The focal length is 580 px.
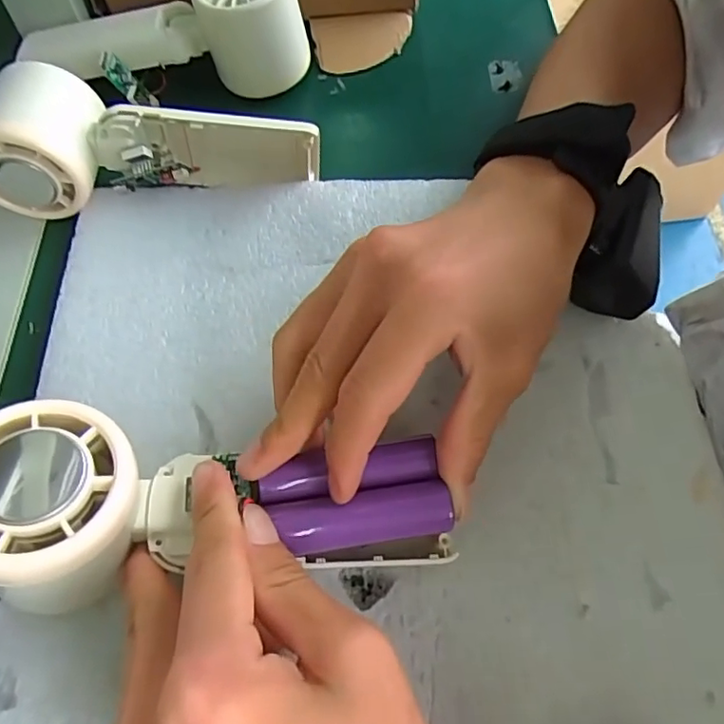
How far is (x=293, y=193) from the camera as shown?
0.290 m

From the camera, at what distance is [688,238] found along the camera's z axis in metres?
1.254

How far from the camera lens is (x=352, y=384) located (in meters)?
0.176

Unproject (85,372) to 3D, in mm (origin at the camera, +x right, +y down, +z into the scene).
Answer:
(-120, 5, 250)

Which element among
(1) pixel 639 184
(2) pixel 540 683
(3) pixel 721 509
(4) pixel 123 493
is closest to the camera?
(4) pixel 123 493

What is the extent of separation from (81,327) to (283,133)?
0.428 ft

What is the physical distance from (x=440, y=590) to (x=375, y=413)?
3.28 inches

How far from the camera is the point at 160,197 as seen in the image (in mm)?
293

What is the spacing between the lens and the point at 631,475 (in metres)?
0.235

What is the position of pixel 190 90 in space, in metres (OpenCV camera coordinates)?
(-0.102, -0.161, 0.335)

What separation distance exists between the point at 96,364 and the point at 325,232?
4.79 inches

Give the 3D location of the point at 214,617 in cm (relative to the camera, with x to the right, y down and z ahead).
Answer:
(-3.7, 6.4, 14.6)

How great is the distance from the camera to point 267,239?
279mm

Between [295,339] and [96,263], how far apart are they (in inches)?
5.18

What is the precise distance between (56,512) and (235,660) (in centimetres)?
7.2

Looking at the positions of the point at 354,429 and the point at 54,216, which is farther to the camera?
the point at 54,216

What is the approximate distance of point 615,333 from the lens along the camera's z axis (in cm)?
26.3

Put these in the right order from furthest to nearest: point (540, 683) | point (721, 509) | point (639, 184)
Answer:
1. point (639, 184)
2. point (721, 509)
3. point (540, 683)

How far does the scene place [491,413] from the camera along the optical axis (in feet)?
0.660

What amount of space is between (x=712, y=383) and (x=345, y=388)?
23.7 centimetres

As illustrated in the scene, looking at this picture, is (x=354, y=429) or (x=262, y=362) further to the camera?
(x=262, y=362)

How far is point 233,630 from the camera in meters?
0.145

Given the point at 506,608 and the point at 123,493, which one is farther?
the point at 506,608
